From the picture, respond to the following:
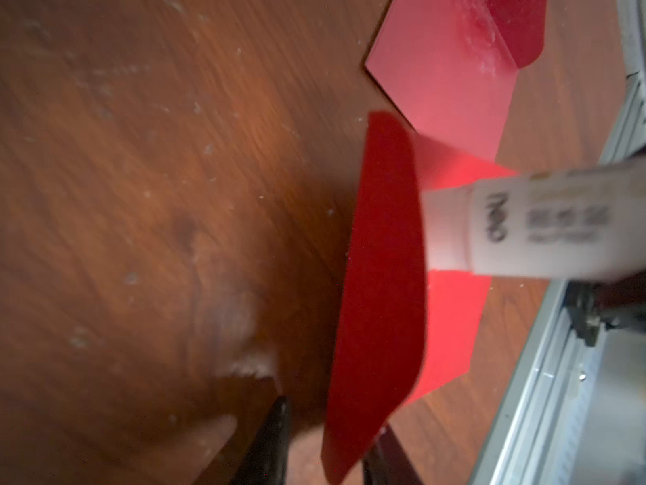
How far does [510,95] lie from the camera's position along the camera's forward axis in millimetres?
194

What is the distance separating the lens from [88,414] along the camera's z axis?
7.0 cm

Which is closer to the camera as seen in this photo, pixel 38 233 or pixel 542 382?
pixel 38 233

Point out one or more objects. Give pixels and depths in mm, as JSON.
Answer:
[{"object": "glue stick", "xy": [532, 223], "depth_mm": 59}]

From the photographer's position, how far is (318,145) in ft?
0.355

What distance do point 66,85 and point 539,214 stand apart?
116 millimetres

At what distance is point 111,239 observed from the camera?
0.074 meters

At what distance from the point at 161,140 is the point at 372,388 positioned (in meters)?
0.086

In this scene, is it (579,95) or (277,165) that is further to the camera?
(579,95)

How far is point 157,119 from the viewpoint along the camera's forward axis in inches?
3.16

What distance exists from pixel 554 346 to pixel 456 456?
14.9 centimetres

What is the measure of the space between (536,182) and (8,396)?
129 mm

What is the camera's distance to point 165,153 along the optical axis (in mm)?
81

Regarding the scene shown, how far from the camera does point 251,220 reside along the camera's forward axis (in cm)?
9.3

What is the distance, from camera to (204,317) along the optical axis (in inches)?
3.32

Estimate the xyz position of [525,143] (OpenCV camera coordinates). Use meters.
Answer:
(0.156, -0.071, 0.209)

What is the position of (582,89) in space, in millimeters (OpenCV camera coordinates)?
(272, -150, 284)

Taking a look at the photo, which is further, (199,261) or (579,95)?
(579,95)
